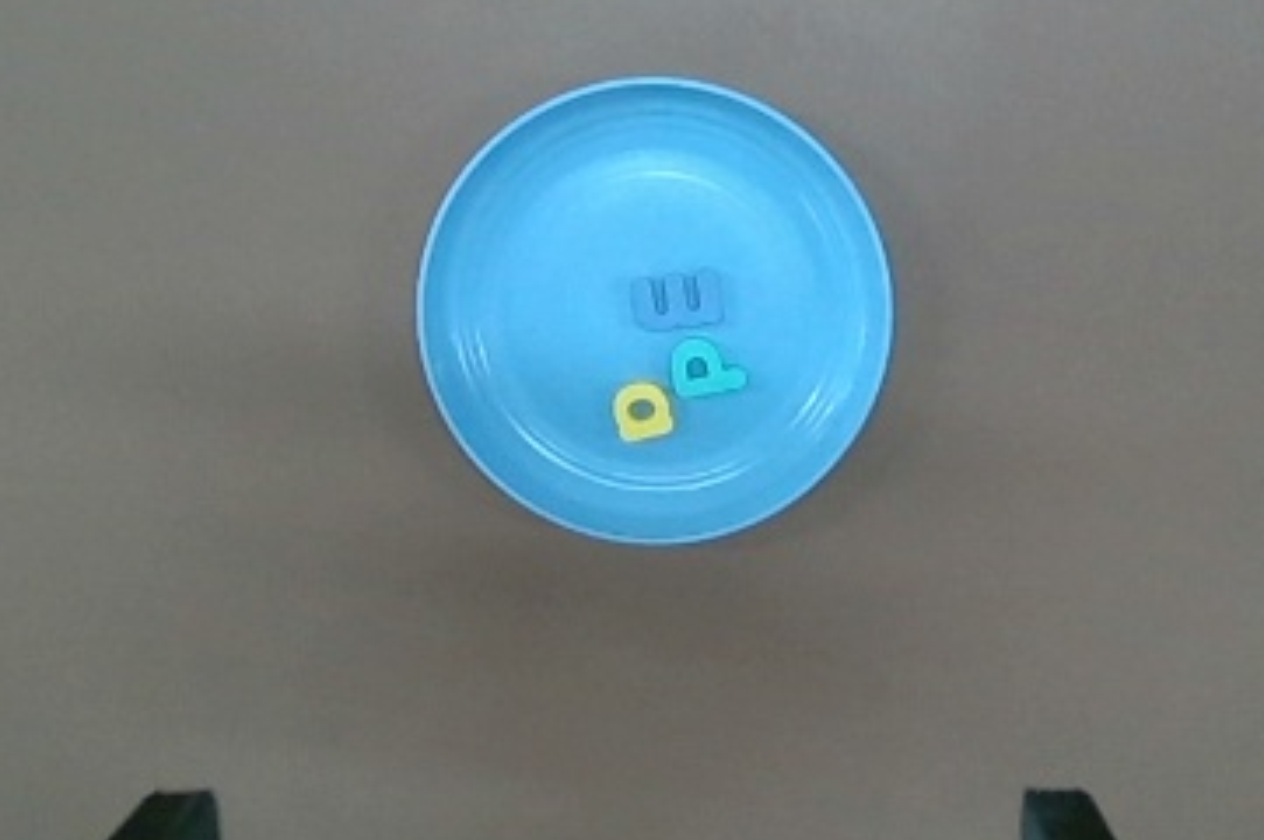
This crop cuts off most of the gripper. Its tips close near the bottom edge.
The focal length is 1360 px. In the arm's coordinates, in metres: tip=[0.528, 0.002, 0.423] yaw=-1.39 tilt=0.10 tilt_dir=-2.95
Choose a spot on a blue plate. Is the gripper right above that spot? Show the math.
Blue plate: at (656, 292)
Going straight down, the gripper lands at: (686, 262)
Gap right in the image ≈ -0.014 m
Gap up in the image ≈ -0.013 m
Image right, in the arm's axes = (cos(yaw), sin(yaw)) = (cos(-1.39), sin(-1.39)) = (0.180, -0.984)
Image up, in the arm's axes = (-sin(yaw), cos(yaw)) = (0.984, 0.180)
Move = gap right × image right + gap up × image up = -0.014 × (0.180, -0.984) + (-0.013) × (0.984, 0.180) = (-0.015, 0.011) m
Target = tip + move = (0.528, 0.002) + (-0.015, 0.011) = (0.513, 0.013) m
Distance to move = √((-0.015)² + 0.011²) = 0.019 m
Lined up (within 0.02 m)? 0.019 < 0.02, so yes
